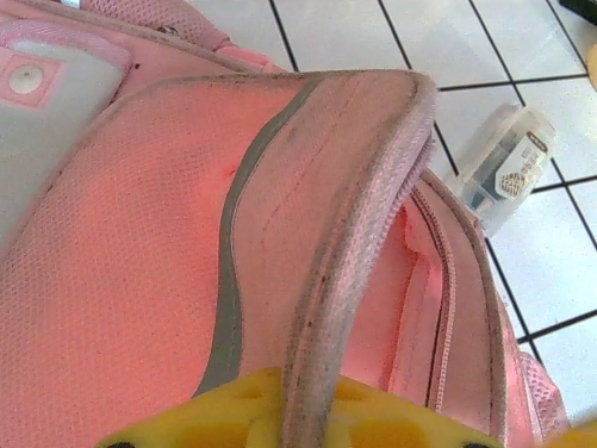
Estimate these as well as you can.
### I'm wondering how far the spot at (582, 54) is from the spot at (297, 414).
[A] 1.855 metres
[B] 0.519 metres
[C] 1.213 metres
[D] 0.794 metres
B

### How far from the camera would you say the spot at (217, 256) is?
[A] 0.115 metres
[B] 0.251 metres
[C] 0.170 metres
[D] 0.371 metres
C

### Measured from the camera, is the spot at (163, 346) farther than the spot at (576, 48)?
[A] Yes
[B] No
B

### Does the spot at (582, 54) appear closer to the camera than the spot at (416, 261) in this picture?
[A] Yes
[B] No
B

### Between the spot at (297, 414) and the spot at (165, 293), what's closest to the camera?
[A] the spot at (297, 414)
[B] the spot at (165, 293)
A

### If you measured straight from the spot at (416, 261) to the spot at (576, 48) with a ruler, what would you get?
[A] 1.525 metres
[B] 0.624 metres
[C] 0.399 metres
[D] 0.976 metres
C

### how far is it the spot at (165, 293) to the spot at (217, 256)
[A] 0.078 metres
[B] 0.012 metres
[C] 0.042 metres
[D] 0.022 metres
D

